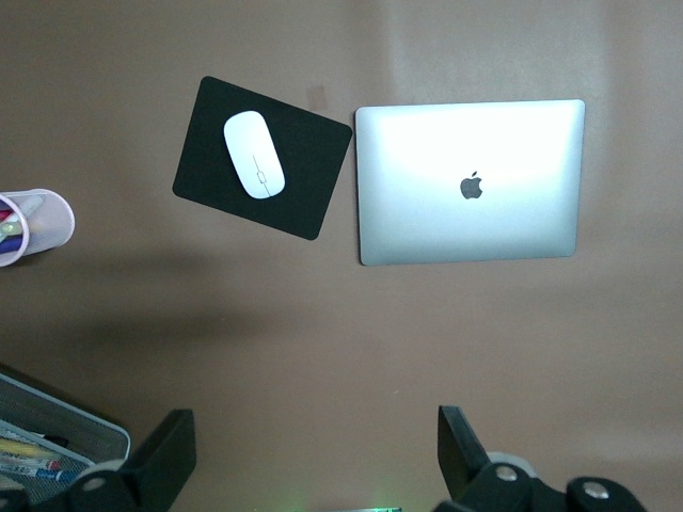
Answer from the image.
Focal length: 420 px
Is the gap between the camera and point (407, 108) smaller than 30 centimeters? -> no
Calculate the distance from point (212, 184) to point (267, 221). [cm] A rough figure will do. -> Looks like 9 centimeters.
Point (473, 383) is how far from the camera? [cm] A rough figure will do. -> 62 centimeters.
